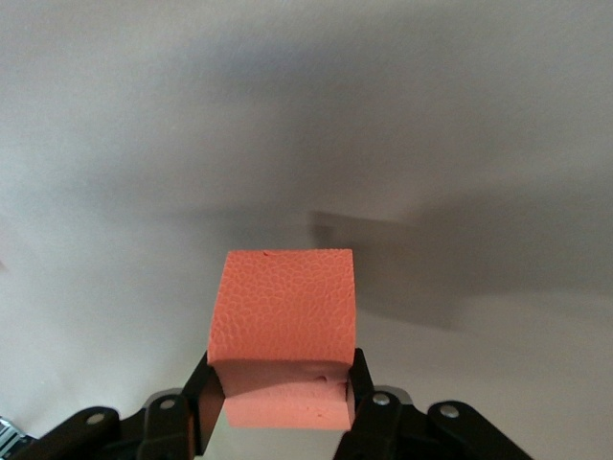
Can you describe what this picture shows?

A black two-fingered gripper has a textured orange block between its fingers, in front of a plain pale grey surface with soft shadows.

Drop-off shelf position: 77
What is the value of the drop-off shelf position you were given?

The drop-off shelf position is 77.

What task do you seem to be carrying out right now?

I seem to be gripping a block, perhaps to pick it up or move it.

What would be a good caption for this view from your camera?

An orange block held between two black gripper fingers.

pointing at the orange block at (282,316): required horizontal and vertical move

left: 0.0 cm and up: 2.7 cm

